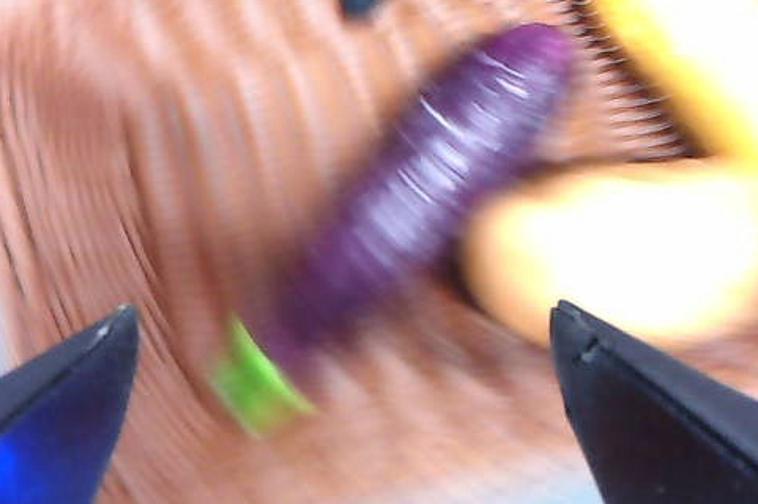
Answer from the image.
Looking at the image, how far left or right of the fingertips is the corn cob at (719, 71)? Round it. Spell it out. -> six inches right
How much farther forward along the approach axis is the corn cob at (719, 71) than the fingertips? Round it. Spell it out. -> six inches
